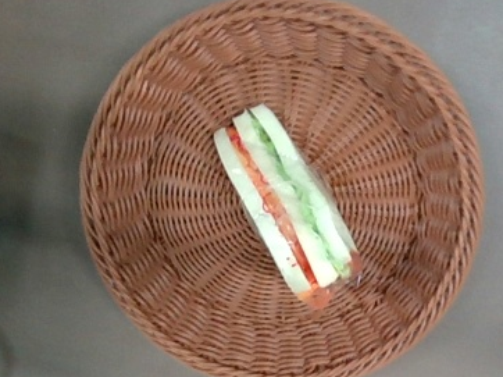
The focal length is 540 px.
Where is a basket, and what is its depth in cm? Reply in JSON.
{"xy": [409, 192], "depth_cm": 42.8}
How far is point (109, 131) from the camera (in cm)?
37.9
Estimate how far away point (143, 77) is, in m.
0.366
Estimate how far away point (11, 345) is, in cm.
49.5
